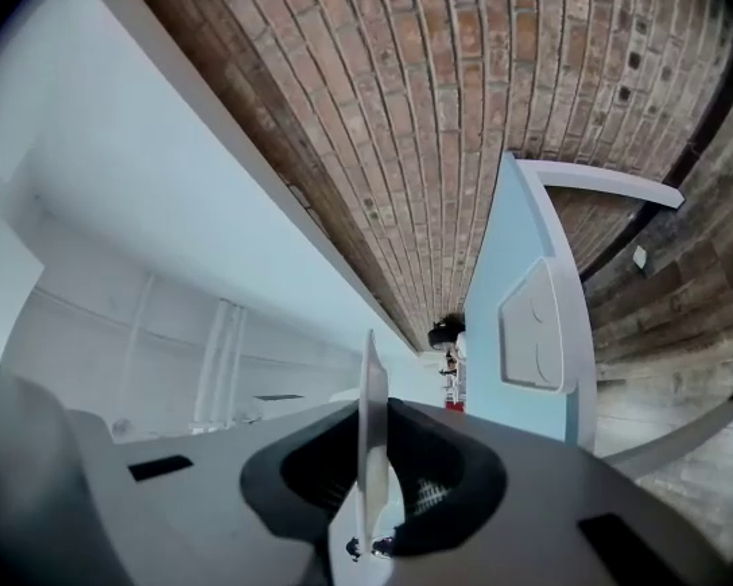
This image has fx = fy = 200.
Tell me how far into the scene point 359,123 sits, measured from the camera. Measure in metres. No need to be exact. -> 0.45 metres or so.
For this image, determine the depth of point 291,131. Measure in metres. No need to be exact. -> 0.48 metres.
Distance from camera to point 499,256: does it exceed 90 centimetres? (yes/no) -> No.
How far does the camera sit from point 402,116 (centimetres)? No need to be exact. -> 42 centimetres from the camera.
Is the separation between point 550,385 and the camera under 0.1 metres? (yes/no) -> No.
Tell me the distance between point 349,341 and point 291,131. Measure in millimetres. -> Roughly 2954 millimetres in a straight line.
